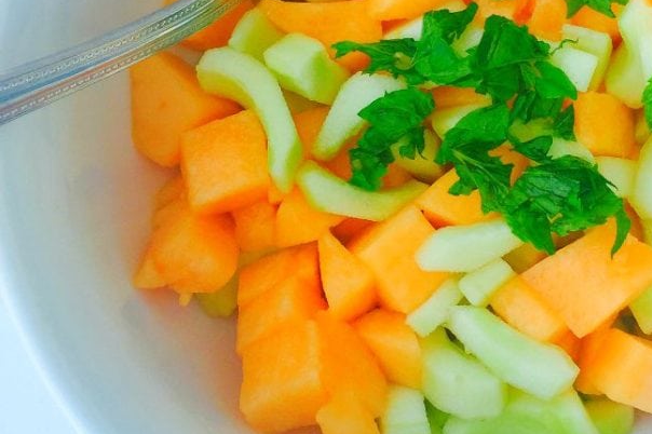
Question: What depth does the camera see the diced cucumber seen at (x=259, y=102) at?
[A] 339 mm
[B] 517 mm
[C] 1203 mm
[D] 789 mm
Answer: [A] 339 mm

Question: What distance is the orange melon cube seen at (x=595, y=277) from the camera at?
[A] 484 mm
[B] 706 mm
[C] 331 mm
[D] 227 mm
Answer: [C] 331 mm

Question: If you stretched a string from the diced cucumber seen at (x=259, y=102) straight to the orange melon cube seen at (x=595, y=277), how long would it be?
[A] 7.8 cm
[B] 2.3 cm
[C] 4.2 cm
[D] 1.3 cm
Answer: [A] 7.8 cm

